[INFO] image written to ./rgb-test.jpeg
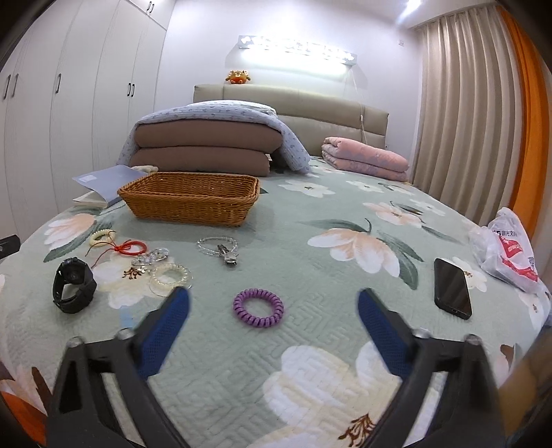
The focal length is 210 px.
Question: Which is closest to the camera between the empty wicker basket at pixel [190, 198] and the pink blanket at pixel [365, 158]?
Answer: The empty wicker basket.

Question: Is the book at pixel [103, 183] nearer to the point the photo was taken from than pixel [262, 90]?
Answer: Yes.

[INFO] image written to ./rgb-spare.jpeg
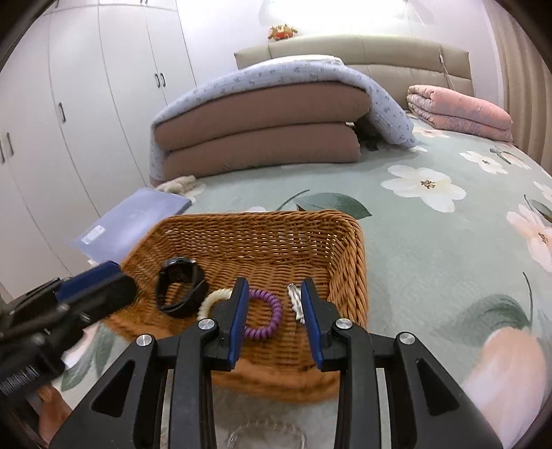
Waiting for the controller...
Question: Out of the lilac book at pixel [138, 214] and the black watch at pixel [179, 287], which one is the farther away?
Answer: The lilac book.

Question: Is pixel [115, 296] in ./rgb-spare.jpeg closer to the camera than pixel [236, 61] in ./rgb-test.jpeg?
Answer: Yes.

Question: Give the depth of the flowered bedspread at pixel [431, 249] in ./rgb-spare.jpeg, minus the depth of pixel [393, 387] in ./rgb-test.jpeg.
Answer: 3.6 inches.

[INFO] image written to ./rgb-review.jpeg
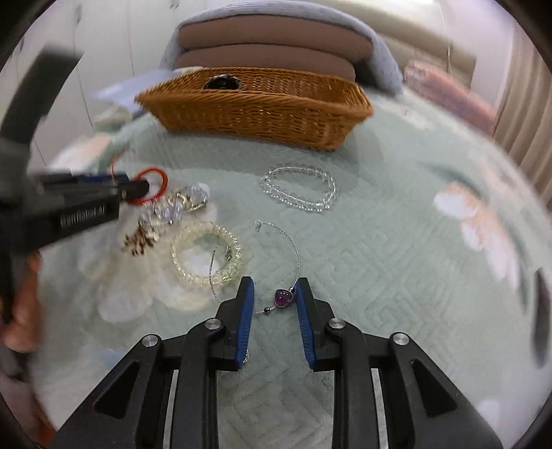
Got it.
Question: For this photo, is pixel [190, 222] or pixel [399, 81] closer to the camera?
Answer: Pixel [190, 222].

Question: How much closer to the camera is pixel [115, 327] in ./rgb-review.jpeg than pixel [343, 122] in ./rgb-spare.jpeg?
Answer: 15.0 inches.

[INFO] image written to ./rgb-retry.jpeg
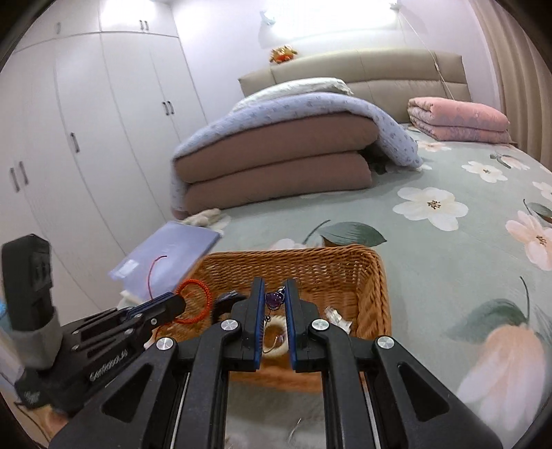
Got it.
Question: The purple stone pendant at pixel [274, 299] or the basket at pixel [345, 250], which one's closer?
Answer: The purple stone pendant.

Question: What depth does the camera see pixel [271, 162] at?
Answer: Roughly 22.4 inches.

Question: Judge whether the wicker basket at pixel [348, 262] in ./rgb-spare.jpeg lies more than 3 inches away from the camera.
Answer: Yes.

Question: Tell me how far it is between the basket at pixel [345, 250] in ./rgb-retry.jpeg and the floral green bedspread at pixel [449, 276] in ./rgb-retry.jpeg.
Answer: Roughly 6.9 inches.

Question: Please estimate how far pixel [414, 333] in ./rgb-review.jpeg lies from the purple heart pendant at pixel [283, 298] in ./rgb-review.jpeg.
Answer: Roughly 3.5 inches.

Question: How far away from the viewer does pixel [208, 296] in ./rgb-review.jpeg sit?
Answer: Roughly 4.5 inches.

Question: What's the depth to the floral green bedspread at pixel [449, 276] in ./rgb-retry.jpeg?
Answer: Roughly 9.1 inches.

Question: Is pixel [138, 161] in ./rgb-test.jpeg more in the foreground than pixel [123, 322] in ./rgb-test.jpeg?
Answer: No.

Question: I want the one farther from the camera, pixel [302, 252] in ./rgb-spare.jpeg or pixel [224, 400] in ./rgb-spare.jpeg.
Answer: Pixel [302, 252] in ./rgb-spare.jpeg.

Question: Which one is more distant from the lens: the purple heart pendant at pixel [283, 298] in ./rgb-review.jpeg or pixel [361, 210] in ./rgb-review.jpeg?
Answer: Pixel [361, 210] in ./rgb-review.jpeg.

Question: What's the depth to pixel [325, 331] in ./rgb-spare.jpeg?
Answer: Roughly 3.0 inches.

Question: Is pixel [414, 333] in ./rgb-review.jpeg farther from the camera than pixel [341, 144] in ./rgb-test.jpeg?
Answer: No.

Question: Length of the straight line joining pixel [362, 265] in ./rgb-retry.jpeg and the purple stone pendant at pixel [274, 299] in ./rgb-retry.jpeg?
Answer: Roughly 7.2 inches.

